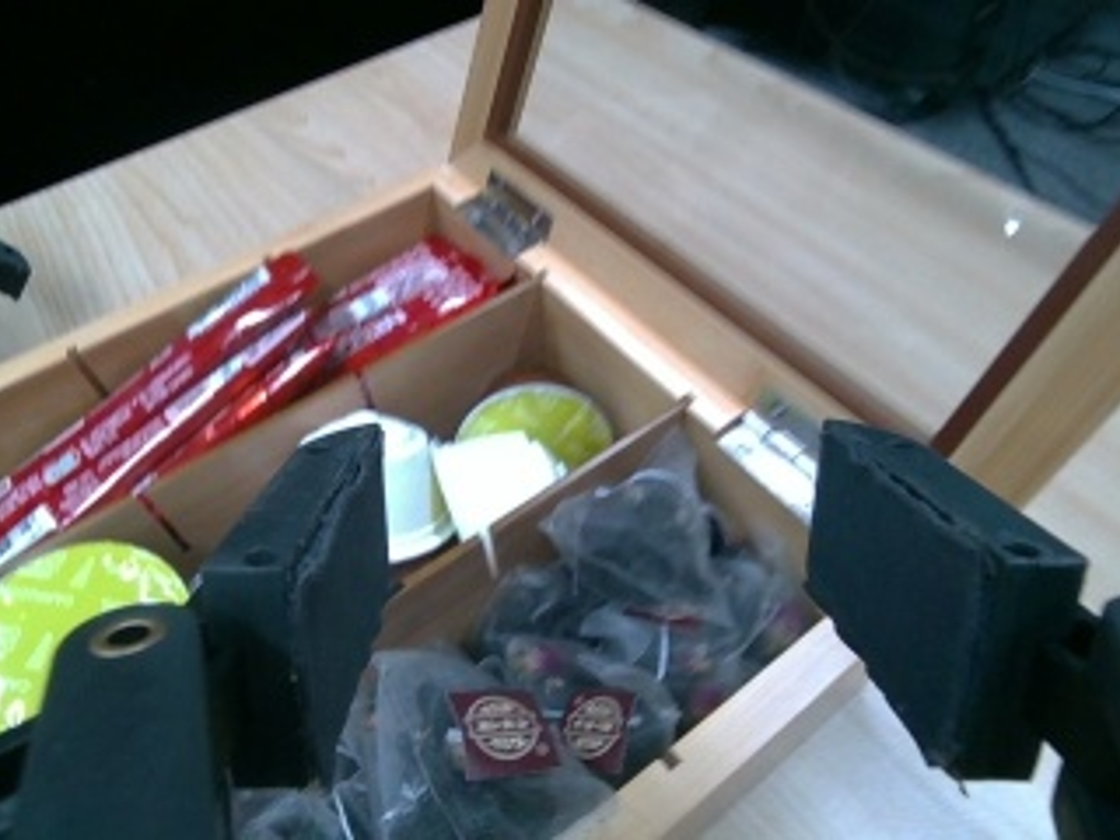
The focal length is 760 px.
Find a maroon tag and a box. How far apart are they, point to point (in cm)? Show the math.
Maroon tag: pixel (505, 736), depth ~ 15.4 cm
Box: pixel (610, 320), depth ~ 23.6 cm
Offset across the image ~ 10.0 cm
Depth offset = 23.6 - 15.4 = 8.2 cm
Distance = sqrt(offset across the image**2 + depth offset**2) = sqrt(10.0**2 + 8.2**2) = 12.9 cm
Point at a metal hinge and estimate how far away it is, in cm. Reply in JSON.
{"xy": [505, 218], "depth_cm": 27.2}
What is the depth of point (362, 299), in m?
0.28
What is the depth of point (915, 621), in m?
0.08
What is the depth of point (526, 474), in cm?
22.0
